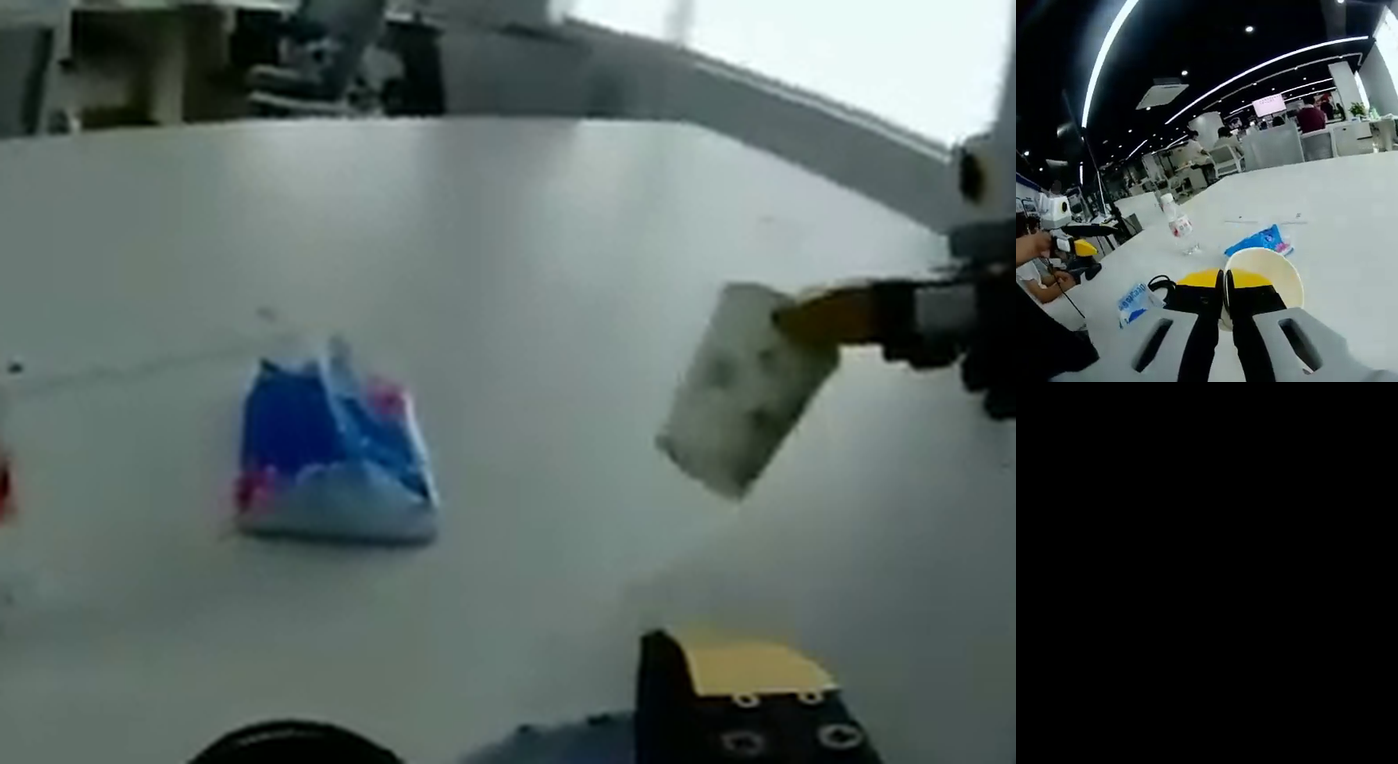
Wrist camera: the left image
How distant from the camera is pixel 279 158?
0.828 m

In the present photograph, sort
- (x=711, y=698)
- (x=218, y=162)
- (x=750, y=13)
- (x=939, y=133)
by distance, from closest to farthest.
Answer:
(x=711, y=698) → (x=218, y=162) → (x=939, y=133) → (x=750, y=13)

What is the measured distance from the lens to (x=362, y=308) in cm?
56.5

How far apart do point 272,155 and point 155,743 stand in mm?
730

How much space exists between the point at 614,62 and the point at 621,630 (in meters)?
2.676

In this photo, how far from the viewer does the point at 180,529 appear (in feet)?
1.134

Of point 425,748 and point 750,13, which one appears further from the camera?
point 750,13

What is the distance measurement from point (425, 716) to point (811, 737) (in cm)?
24.7

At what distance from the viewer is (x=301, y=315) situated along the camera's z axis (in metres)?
0.539

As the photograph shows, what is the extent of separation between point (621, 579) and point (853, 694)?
5.81 inches

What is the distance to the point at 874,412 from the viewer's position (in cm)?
59.9

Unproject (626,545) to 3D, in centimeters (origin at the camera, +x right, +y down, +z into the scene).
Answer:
(6.8, 9.0, 41.2)

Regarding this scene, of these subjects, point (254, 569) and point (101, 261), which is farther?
point (101, 261)

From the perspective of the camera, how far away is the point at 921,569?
43.8 centimetres

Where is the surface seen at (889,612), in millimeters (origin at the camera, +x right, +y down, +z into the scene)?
(237, 141, 401)

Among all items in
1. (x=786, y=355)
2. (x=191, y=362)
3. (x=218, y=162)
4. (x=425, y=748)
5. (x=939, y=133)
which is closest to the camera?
(x=425, y=748)

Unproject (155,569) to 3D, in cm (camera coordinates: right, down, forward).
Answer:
(-16.1, 9.3, 32.2)

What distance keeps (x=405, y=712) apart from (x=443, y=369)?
26.7 cm

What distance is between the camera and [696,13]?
2.461 meters

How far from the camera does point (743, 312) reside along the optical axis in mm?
349

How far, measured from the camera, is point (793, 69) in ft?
7.455

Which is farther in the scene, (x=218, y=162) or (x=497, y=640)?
(x=218, y=162)

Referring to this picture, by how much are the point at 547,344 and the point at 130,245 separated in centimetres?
35.9
